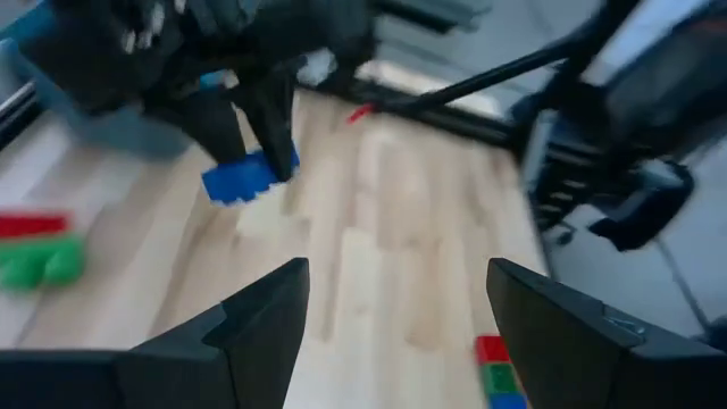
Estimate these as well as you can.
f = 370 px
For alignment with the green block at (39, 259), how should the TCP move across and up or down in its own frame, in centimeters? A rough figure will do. You'd move 31cm left and 10cm down.
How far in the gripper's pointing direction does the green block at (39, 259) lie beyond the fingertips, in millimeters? Still 198mm.
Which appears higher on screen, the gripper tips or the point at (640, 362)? The gripper tips are higher in the picture.
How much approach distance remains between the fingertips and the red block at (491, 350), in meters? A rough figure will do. I'd say 0.25m.
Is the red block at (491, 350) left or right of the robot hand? From what I can see, right.
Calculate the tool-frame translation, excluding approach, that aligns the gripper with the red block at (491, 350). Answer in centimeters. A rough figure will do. It's 13cm right and 25cm down in the gripper's frame.
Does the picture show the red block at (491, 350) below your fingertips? Yes.
